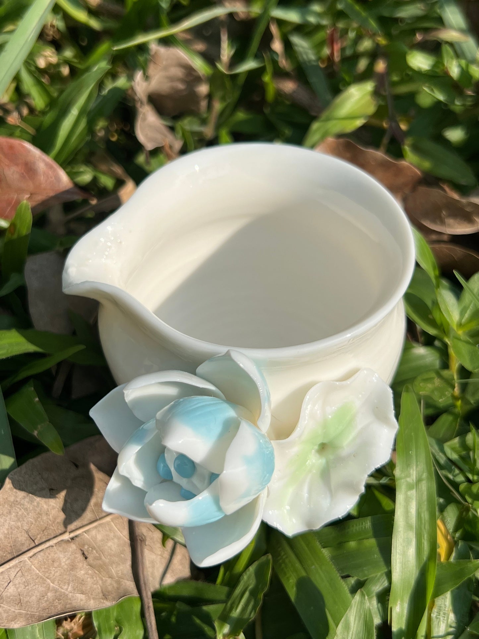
Tell me the actual length of the cup rim. In cm, please. A rough figure will do. Format: JSON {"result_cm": 9}
Say the depth of the cup rim. In cm, please. A rough figure will do. Format: JSON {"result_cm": 23}
